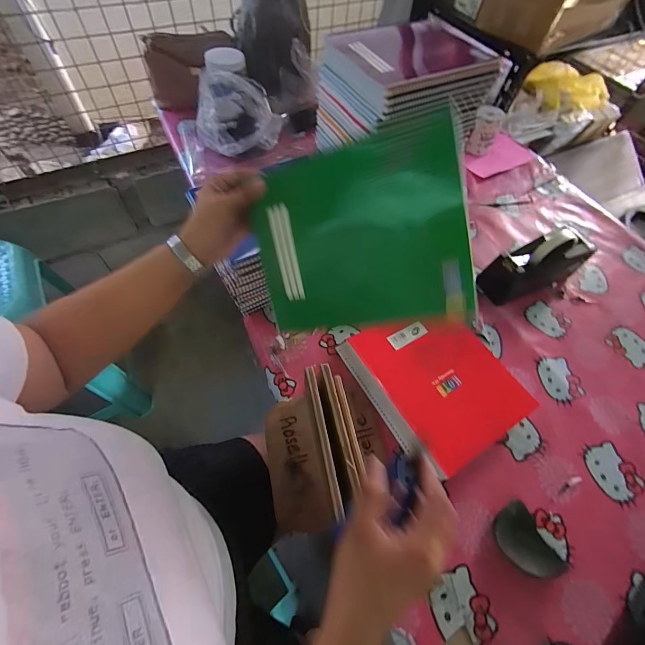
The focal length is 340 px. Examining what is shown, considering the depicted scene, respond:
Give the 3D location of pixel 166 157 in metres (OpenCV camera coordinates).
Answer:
(-0.533, -0.565, 1.150)

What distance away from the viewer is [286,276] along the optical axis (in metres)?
0.438

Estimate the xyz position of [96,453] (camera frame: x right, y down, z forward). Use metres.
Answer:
(-0.165, 0.096, 0.246)

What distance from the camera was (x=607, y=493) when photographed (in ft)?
1.635

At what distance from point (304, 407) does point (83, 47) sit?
42.38 inches

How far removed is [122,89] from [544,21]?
113.5 centimetres

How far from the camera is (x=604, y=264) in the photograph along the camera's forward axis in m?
0.733

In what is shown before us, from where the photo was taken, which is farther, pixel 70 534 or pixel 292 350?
pixel 292 350

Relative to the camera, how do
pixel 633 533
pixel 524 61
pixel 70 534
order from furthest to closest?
pixel 524 61 > pixel 633 533 > pixel 70 534

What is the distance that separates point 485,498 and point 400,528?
289 millimetres

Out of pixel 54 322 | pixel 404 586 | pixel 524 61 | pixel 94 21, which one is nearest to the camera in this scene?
pixel 404 586

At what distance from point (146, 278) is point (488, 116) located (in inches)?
36.04

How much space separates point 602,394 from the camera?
57.6cm

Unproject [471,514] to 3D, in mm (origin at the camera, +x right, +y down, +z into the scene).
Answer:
(212, 272, 476)

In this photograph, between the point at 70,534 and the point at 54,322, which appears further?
the point at 54,322

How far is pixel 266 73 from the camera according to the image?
912 mm

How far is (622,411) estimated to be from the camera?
1.850 ft

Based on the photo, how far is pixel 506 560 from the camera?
1.456ft

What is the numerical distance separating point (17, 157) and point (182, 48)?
564 millimetres

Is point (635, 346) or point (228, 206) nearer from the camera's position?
point (228, 206)

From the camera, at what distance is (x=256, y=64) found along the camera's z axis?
0.899 m

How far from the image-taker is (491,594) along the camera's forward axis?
16.94 inches

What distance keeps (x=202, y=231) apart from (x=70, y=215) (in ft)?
3.226
